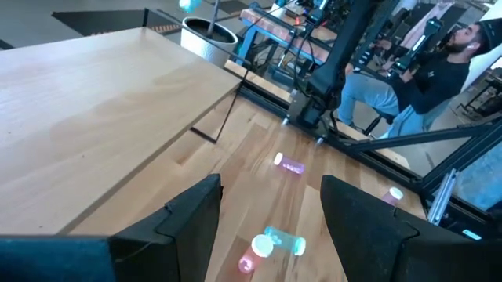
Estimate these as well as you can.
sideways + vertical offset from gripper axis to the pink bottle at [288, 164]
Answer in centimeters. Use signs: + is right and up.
6.4, -17.1
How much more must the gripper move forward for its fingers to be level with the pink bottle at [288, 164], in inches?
15.7
